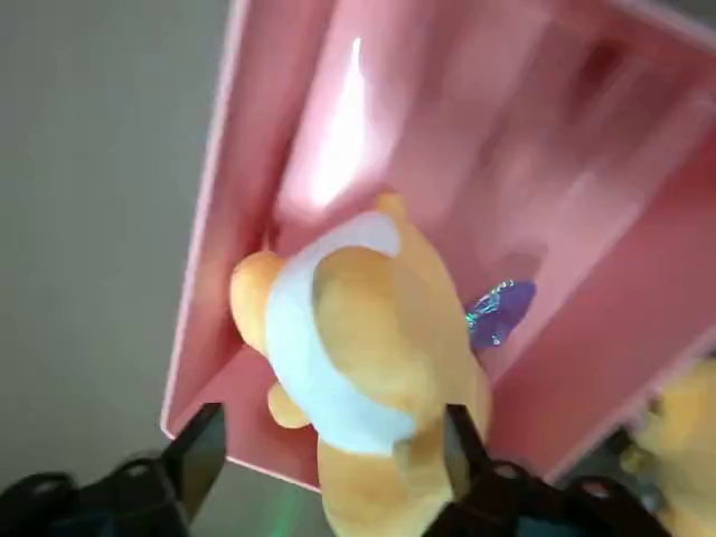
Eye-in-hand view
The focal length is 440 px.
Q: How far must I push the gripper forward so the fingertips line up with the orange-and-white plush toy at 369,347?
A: about 1.4 cm
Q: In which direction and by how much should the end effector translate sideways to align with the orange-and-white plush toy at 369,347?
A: right by 1.2 cm
